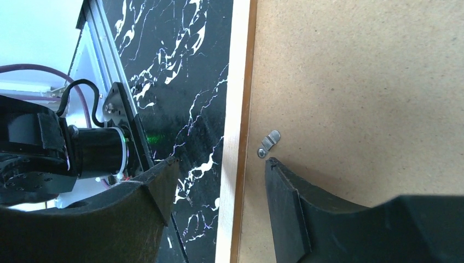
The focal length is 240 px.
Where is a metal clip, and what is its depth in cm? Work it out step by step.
Position in the image: (269, 143)
Edge pixels: (257, 155), (278, 131)
Apparent span = √((278 - 257)² + (155 - 131)²) = 32 px
Physical span ≈ 2.2 cm
Distance from the camera = focal length × physical span / apparent span = 240 × 2.2 / 32 = 16.5 cm
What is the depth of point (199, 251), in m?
0.223
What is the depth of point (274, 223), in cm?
11.7
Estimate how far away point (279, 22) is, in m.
0.148
